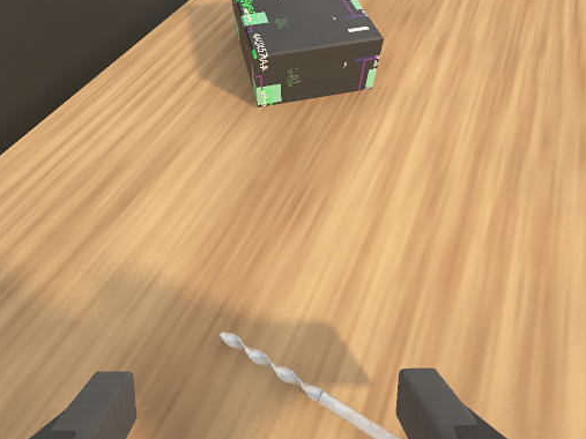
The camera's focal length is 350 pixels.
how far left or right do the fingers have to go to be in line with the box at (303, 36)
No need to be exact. Close to 16 mm right.
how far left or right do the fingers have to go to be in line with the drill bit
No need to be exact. Close to 16 mm right.
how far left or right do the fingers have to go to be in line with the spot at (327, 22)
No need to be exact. Close to 27 mm right.
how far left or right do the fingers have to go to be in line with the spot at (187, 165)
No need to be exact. Close to 32 mm left.
